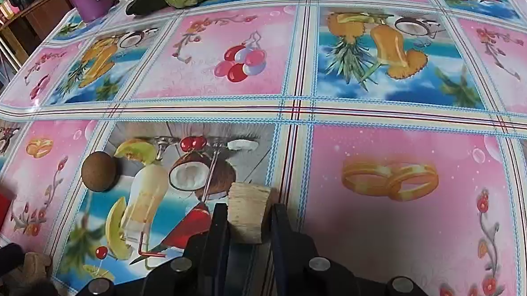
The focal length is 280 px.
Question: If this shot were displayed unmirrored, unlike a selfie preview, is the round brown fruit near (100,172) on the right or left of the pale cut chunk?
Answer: left

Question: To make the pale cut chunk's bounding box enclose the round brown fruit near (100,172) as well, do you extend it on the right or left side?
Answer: left

